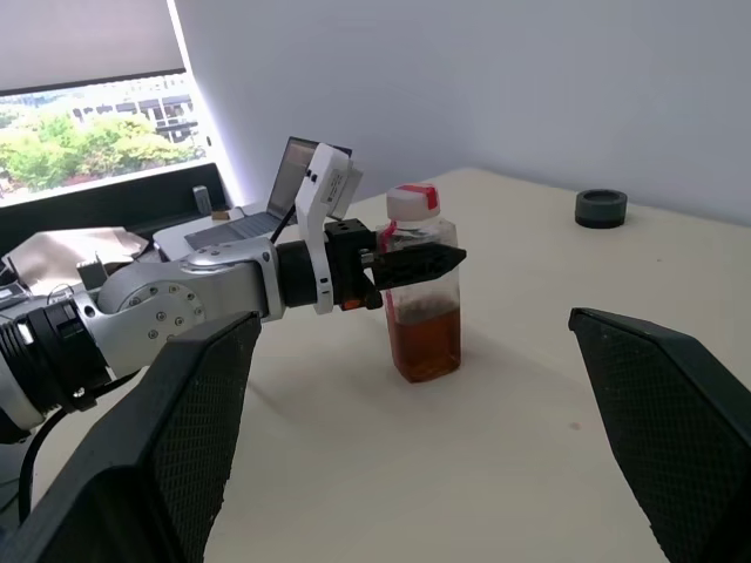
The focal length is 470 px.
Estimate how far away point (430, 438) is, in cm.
32.5
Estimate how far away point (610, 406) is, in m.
0.087
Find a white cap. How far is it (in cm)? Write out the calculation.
Location: (411, 202)
Edge pixels: (387, 202), (439, 202)
Span in the image = 439 - 387 = 52 px
Physical span ≈ 3.6 cm
Depth = focal length * physical span / span in the image = 470 * 3.6 / 52 = 32.5 cm
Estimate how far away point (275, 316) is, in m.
0.333
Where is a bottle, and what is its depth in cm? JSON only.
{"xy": [424, 316], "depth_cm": 35.2}
